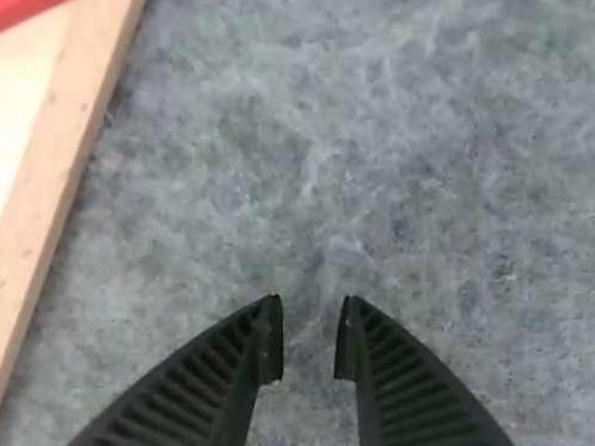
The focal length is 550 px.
I need to know: is point 289,304 over 30 cm from the camera?
No.

How far off is point 333,19 from whoever took this picture (cm)? Number only.
12.2

Say the depth of point 561,392. Answer in cm. Number only.
13.5

Point 22,115 further away than point 221,403?
Yes.

